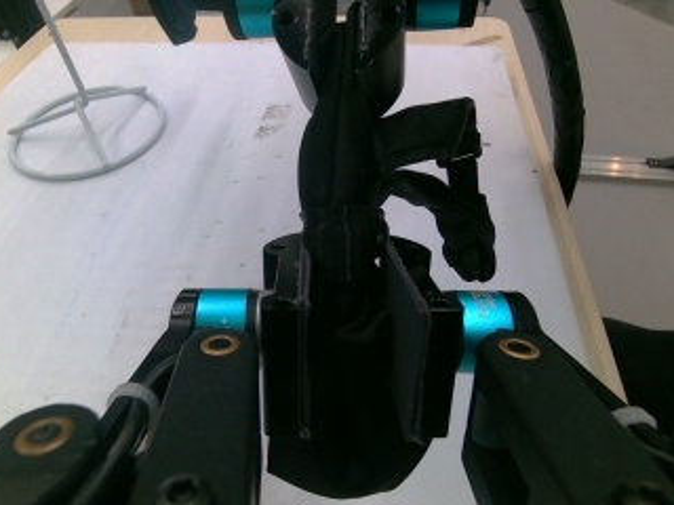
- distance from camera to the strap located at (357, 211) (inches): 3.4
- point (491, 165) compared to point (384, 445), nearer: point (384, 445)
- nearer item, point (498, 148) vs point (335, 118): point (335, 118)
